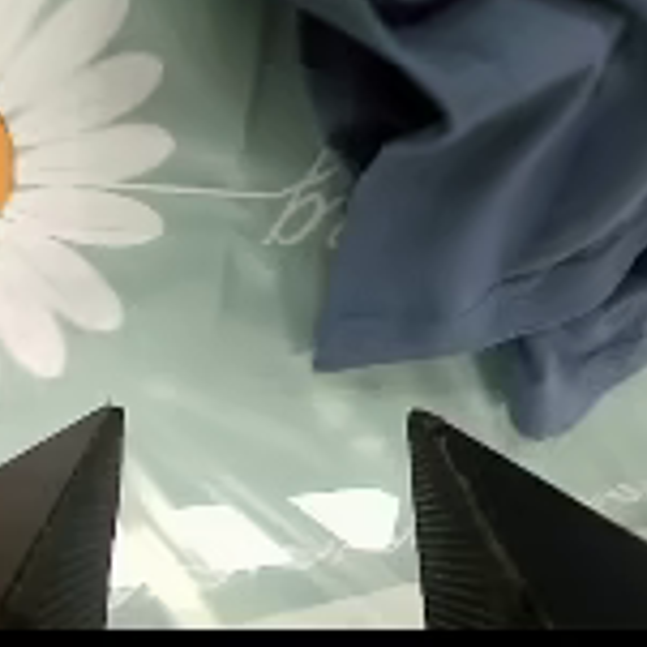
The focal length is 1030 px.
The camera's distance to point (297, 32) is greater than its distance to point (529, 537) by 19.4 cm.
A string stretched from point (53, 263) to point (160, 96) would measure 5.1 cm.
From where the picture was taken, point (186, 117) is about 26.8 cm away.
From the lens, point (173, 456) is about 29.0 cm away.
